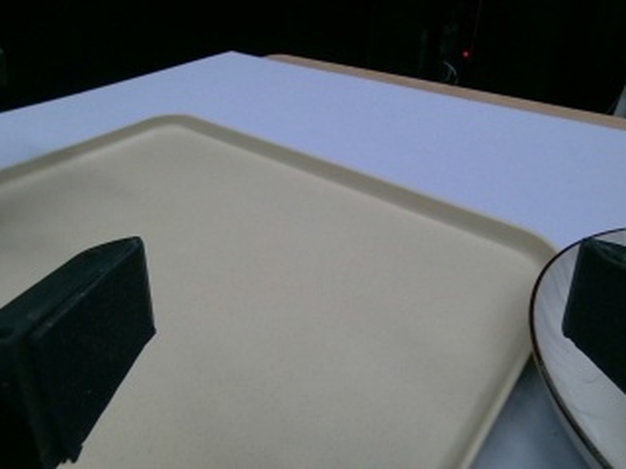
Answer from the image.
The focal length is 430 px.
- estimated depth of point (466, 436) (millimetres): 156
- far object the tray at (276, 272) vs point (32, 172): point (32, 172)
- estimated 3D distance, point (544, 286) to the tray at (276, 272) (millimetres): 134
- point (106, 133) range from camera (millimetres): 386
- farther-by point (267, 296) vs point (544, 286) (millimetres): 46
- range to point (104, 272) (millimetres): 73
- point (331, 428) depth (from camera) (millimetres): 164
